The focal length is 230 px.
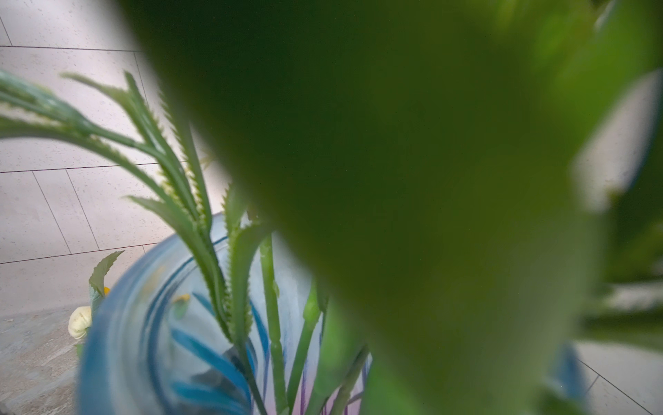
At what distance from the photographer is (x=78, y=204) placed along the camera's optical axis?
1.108ft

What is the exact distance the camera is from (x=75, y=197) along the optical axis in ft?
1.098

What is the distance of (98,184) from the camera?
1.113 ft

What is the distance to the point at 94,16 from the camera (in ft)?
0.942

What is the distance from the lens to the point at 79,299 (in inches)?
14.45

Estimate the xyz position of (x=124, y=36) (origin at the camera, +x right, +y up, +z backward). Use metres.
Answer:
(-0.260, 0.217, -0.302)

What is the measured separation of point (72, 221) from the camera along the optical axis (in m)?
0.340

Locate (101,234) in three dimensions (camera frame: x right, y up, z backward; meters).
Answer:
(-0.343, -0.029, -0.357)

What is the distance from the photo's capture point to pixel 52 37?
28.1cm

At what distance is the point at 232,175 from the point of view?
0.259ft

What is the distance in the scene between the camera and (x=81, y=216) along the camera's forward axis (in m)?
0.343

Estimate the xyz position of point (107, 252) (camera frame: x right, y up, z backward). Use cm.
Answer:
(-34.2, -5.6, -36.6)
